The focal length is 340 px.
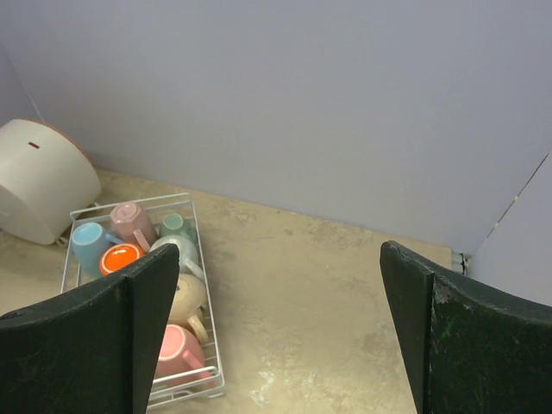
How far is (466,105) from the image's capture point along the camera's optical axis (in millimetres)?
606

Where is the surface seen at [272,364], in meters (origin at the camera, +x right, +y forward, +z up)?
(-0.017, 0.649, -0.294)

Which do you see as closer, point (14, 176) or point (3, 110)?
point (14, 176)

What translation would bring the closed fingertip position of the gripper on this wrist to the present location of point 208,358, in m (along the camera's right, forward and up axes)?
(-0.140, 0.496, -0.266)

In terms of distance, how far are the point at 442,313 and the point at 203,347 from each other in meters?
0.651

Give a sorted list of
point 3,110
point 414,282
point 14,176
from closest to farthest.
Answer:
point 414,282 < point 14,176 < point 3,110

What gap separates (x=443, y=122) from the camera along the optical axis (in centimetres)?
64.0

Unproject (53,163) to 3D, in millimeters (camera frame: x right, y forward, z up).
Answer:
(-487, 715, 103)

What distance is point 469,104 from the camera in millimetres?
605

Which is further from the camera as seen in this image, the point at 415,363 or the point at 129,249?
the point at 129,249

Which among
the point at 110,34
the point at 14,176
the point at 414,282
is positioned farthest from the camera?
the point at 110,34

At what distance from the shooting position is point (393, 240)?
33.93 inches

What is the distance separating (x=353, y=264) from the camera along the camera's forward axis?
0.810 meters

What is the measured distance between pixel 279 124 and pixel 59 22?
20.64 inches

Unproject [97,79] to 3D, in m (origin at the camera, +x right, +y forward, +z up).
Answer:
(-0.442, 0.802, 0.315)

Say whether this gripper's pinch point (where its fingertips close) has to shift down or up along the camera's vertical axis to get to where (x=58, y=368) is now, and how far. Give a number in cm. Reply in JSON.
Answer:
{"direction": "down", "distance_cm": 1.7}

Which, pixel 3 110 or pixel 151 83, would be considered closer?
pixel 151 83

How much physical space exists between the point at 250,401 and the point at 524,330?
63.8 cm

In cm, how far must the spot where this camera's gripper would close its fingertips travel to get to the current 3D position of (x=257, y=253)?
68.4

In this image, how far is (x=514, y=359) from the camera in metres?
0.064

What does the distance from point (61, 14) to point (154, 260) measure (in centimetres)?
84.3

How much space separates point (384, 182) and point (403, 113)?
0.174m

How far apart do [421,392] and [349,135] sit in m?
0.654

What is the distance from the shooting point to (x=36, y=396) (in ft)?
0.218

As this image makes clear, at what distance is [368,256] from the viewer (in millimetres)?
824

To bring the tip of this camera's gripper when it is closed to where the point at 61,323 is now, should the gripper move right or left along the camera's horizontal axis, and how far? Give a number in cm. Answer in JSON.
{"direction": "left", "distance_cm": 4.5}

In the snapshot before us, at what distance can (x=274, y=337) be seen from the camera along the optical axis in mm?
684
